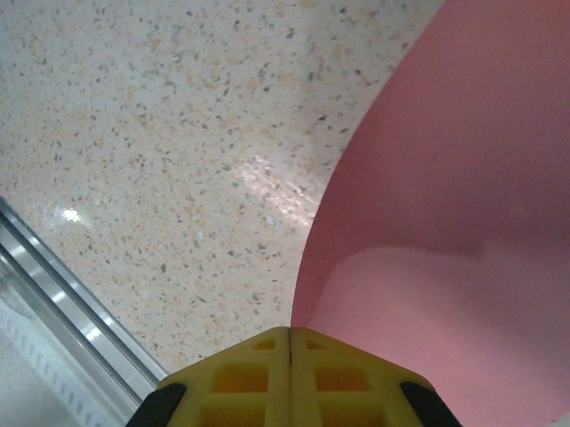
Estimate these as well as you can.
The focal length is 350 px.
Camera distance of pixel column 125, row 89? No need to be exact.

17cm.

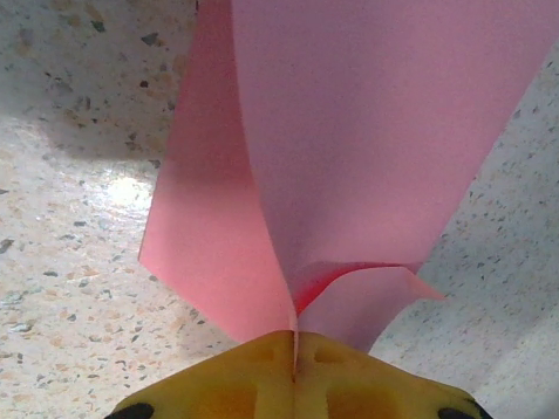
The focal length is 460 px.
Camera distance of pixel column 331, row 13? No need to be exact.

9cm.

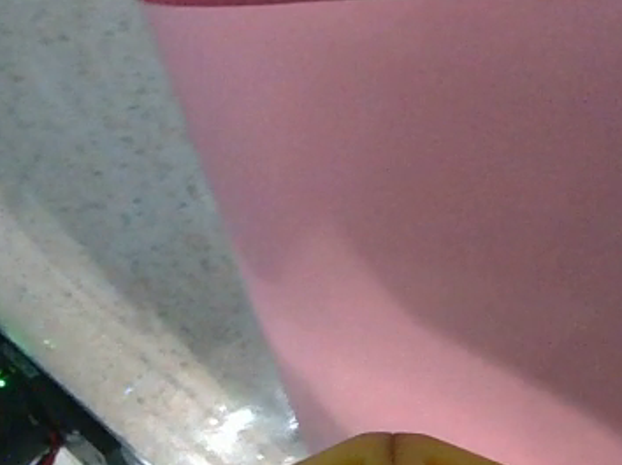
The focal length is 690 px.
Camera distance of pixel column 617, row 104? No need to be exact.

7cm.

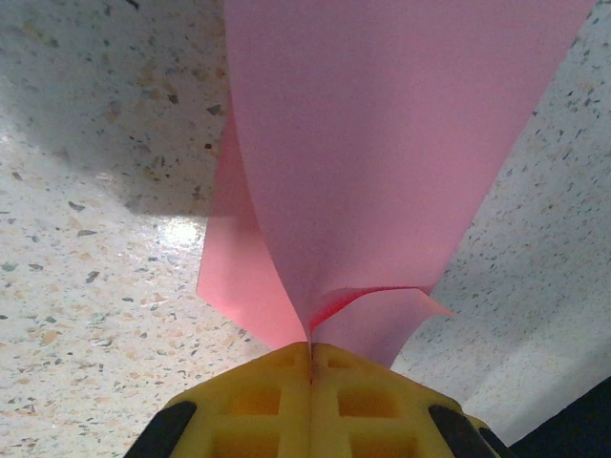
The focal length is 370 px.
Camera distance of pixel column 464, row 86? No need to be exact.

10cm.

